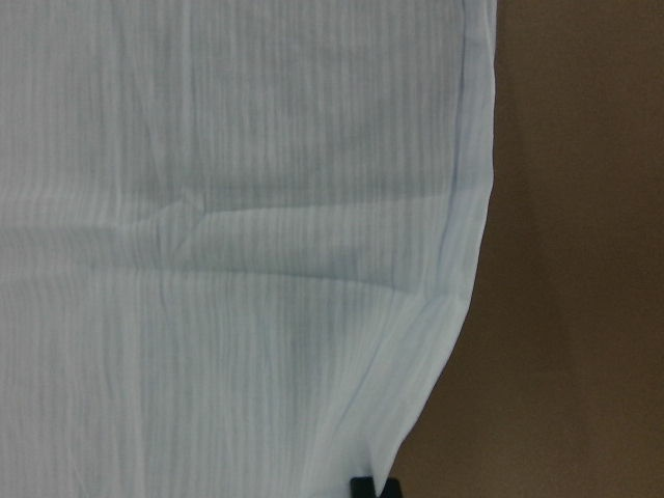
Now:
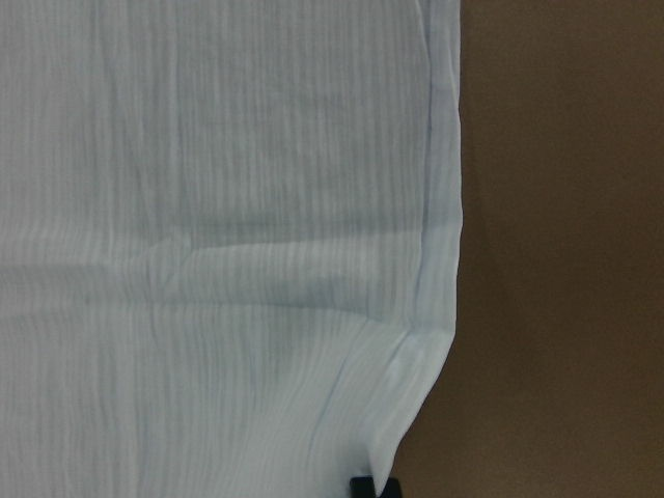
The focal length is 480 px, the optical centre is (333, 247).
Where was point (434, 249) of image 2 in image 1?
[464, 216]
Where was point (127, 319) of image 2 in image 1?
[134, 285]
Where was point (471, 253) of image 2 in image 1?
[504, 221]
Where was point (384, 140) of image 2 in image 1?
[413, 98]
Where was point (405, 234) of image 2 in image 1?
[432, 199]
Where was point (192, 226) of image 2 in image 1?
[205, 188]
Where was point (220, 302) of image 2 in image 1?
[234, 269]
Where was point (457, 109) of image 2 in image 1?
[492, 65]
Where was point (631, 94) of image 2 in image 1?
out of view
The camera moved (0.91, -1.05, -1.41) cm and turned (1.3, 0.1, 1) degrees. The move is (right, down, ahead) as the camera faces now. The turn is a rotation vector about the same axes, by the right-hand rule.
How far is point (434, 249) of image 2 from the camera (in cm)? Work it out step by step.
In image 1: (464, 216)
Lens distortion: small
Corrected for the turn = (464, 216) rotated by (-1.3, -0.1, -1) degrees = (462, 225)
Parallax in x = 462 - 434 = 28 px
Pixels from centre = 462 - 333 = 129 px
Depth = (focal length · move right - pixels from centre · move ahead) / parallax = (480 · 0.91 - 129 · (-1.41)) / 28 = (436.8 - (-181.89)) / 28 = 618.69 / 28 = 22.1 cm
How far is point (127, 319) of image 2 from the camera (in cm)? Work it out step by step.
In image 1: (134, 285)
Lens distortion: small
Corrected for the turn = (134, 285) rotated by (-1.3, -0.1, -1) degrees = (133, 300)
Parallax in y = 300 - 319 = -19 px
Pixels from centre = 300 - 247 = 53 px
Depth = (focal length · move down - pixels from centre · move ahead) / parallax = (480 · (-1.05) - 53 · (-1.41)) / (-19) = (-504 - (-74.73)) / (-19) = -429.27 / (-19) = 22.6 cm
